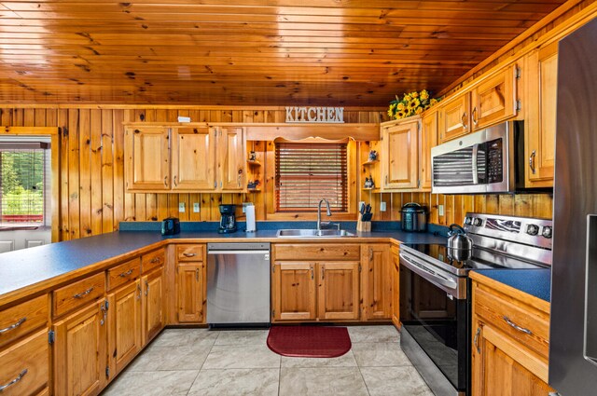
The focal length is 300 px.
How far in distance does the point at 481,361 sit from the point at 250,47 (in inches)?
94.0

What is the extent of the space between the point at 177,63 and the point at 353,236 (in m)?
2.20

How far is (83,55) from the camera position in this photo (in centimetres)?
230

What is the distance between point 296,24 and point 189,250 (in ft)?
6.94

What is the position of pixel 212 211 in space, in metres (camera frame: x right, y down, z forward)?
(-1.00, 0.15, 3.43)

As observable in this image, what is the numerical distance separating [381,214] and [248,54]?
7.36 ft

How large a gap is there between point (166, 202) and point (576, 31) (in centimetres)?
351

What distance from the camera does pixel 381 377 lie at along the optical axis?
208 centimetres

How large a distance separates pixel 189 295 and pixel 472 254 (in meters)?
2.41

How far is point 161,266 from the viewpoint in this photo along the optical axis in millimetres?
2705

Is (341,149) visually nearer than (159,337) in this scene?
No

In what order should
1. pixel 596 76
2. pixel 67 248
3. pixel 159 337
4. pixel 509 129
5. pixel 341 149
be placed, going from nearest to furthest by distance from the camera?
pixel 596 76
pixel 509 129
pixel 67 248
pixel 159 337
pixel 341 149

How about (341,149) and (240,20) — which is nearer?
(240,20)

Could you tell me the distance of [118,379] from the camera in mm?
2064

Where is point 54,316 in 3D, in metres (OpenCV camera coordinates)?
(-1.23, 0.59, 1.48)

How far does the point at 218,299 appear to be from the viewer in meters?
2.80

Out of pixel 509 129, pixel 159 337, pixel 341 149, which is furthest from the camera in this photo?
pixel 341 149

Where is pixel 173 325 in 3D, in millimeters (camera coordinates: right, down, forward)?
(-1202, 1234, 2852)

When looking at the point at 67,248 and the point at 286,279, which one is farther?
the point at 286,279

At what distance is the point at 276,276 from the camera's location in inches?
112

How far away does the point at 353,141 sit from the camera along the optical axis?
347 cm

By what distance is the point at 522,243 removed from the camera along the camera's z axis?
70.1 inches

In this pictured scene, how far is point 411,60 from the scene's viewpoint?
2.37 meters
